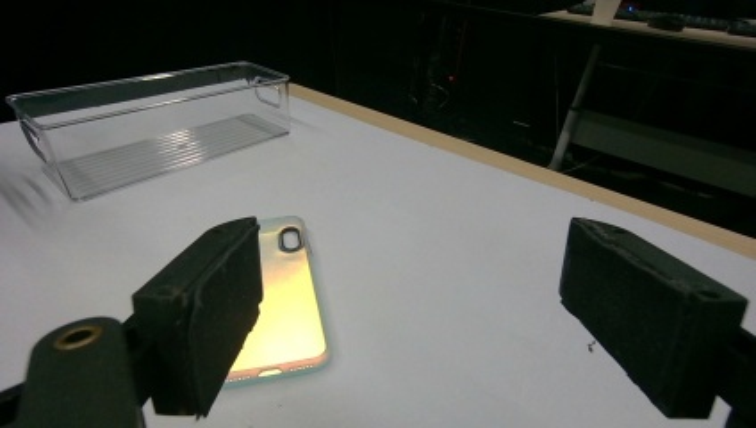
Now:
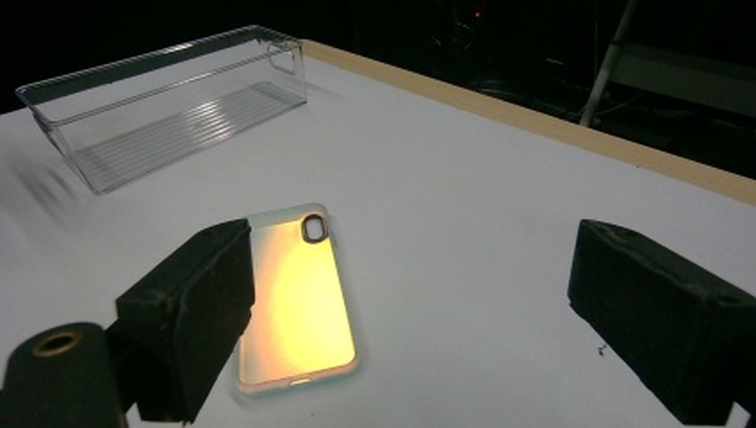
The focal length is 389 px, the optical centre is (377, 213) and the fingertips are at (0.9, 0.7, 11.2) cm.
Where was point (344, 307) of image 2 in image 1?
[317, 308]
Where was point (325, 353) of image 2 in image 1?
[295, 347]
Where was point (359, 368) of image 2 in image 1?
[329, 362]
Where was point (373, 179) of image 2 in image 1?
[349, 200]
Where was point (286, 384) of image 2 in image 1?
[254, 375]
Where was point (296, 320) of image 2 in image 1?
[268, 317]
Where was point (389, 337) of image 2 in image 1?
[360, 335]
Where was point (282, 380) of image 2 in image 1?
[251, 371]
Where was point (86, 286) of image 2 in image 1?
[59, 285]
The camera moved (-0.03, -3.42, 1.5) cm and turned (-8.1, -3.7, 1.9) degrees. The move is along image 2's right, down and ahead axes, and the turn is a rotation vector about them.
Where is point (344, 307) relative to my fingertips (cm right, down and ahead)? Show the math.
Same point in image 1: (317, 308)
Lens distortion: small
Corrected for the turn = (317, 308) rotated by (8.1, 3.7, -1.9) degrees = (346, 252)
Parallax in y = 252 - 307 = -55 px
Pixels from centre = 252 - 213 = 39 px
Depth = (focal length · move down - pixels from centre · move ahead) / parallax = (389 · (-3.42) - 39 · 1.5) / (-55) = (-1330.38 - 58.5) / (-55) = -1388.88 / (-55) = 25.3 cm
Right of the camera = (x - centre x) · depth / focal length = (344 - 377) · 25.3 / 389 = -2.1 cm
Down from the camera = (y - centre y) · depth / focal length = (307 - 213) · 25.3 / 389 = 6.1 cm
Offset = (right, down, depth) - fingertips = (-2.1, 6.1, 25.3) - (0.9, 0.7, 11.2) = (-3.0, 5.4, 14.1) cm
Between the fingers? no
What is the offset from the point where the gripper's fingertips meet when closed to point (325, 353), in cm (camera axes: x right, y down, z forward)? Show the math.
Same point in image 1: (295, 347)
Lens distortion: small
Corrected for the turn = (295, 347) rotated by (8.1, 3.7, -1.9) degrees = (327, 289)
Parallax in y = 289 - 353 = -64 px
Pixels from centre = 289 - 213 = 76 px
Depth = (focal length · move down - pixels from centre · move ahead) / parallax = (389 · (-3.42) - 76 · 1.5) / (-64) = (-1330.38 - 114) / (-64) = -1444.38 / (-64) = 22.6 cm
Right of the camera = (x - centre x) · depth / focal length = (325 - 377) · 22.6 / 389 = -3.0 cm
Down from the camera = (y - centre y) · depth / focal length = (353 - 213) · 22.6 / 389 = 8.1 cm
Offset = (right, down, depth) - fingertips = (-3.0, 8.1, 22.6) - (0.9, 0.7, 11.2) = (-3.9, 7.4, 11.4) cm
Between the fingers? no
